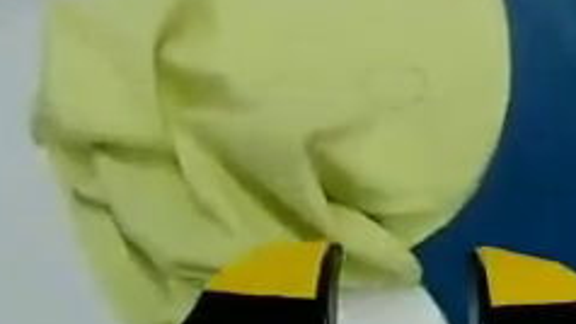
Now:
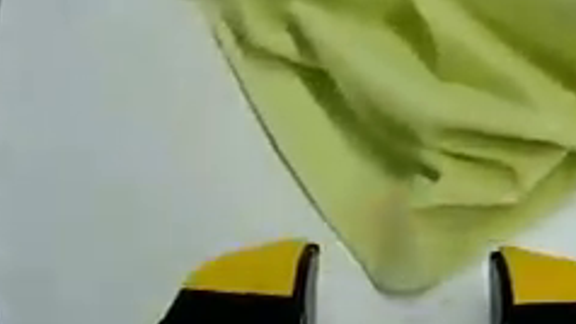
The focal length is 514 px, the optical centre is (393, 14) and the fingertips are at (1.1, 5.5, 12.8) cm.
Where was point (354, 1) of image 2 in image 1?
[141, 153]
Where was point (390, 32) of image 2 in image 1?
[168, 177]
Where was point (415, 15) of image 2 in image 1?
[179, 165]
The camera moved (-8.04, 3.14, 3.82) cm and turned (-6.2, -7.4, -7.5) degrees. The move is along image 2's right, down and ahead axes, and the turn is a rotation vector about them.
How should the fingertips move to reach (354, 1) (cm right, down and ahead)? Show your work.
In image 1: (141, 153)
Lens distortion: too large to triangulate
Depth: about 18.9 cm
Right of the camera = (x - centre x) * depth / focal length = (354 - 393) * 18.9 / 514 = -1.4 cm
Down from the camera = (y - centre y) * depth / focal length = (1 - 14) * 18.9 / 514 = -0.5 cm
Offset = (right, down, depth) - fingertips = (-1.4, -0.5, 18.9) - (1.1, 5.5, 12.8) = (-2.5, -6.0, 6.1) cm
Between the fingers? no
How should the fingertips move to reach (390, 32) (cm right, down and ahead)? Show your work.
In image 1: (168, 177)
Lens distortion: too large to triangulate
Depth: about 18.7 cm
Right of the camera = (x - centre x) * depth / focal length = (390 - 393) * 18.7 / 514 = -0.1 cm
Down from the camera = (y - centre y) * depth / focal length = (32 - 14) * 18.7 / 514 = 0.7 cm
Offset = (right, down, depth) - fingertips = (-0.1, 0.7, 18.7) - (1.1, 5.5, 12.8) = (-1.2, -4.8, 5.9) cm
Between the fingers? no
